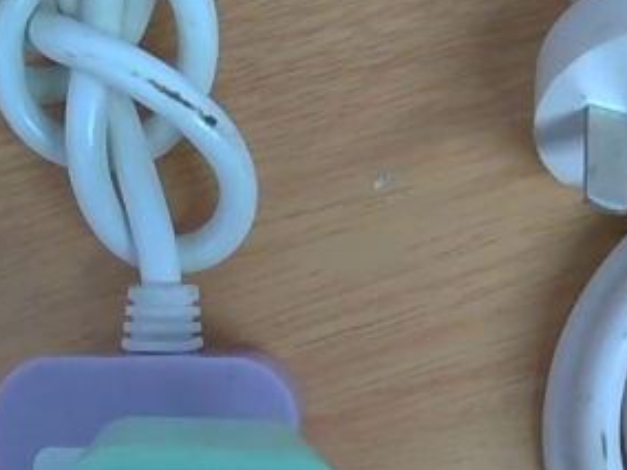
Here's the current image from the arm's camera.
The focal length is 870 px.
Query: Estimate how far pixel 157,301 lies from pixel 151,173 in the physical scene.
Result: Approximately 0.022 meters.
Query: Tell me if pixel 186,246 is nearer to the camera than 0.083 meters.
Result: no
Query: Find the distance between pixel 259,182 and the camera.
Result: Close to 0.164 meters.
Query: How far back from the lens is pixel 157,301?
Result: The camera is 0.148 meters from pixel 157,301.
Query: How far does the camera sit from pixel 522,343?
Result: Its depth is about 0.161 meters.
